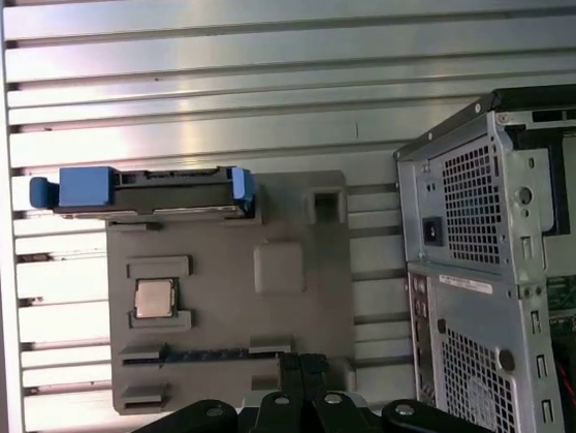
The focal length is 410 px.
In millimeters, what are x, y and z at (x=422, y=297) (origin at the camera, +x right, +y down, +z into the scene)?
(112, 67, 343)

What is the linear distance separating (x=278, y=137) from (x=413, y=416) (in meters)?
0.303

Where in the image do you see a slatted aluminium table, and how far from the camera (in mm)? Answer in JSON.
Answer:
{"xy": [257, 65], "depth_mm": 382}

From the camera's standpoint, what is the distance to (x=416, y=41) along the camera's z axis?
1.282 ft

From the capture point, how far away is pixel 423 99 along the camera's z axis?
38.9cm

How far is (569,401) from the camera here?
0.367 metres

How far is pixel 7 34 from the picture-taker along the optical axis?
0.371 metres

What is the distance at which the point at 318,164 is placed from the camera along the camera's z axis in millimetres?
381

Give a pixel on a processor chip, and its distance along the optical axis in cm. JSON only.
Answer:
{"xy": [155, 297], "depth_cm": 35.2}

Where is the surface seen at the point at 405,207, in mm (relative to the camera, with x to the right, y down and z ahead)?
(106, -8, 374)

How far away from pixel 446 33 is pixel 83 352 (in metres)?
0.452

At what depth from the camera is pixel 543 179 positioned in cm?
21.5

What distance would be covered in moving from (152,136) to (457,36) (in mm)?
305

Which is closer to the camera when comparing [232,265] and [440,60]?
[232,265]

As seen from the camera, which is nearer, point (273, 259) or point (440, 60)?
point (273, 259)

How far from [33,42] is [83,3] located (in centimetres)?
6.0

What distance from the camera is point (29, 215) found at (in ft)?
1.212

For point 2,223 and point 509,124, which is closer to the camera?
point 509,124

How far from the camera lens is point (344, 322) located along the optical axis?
371mm
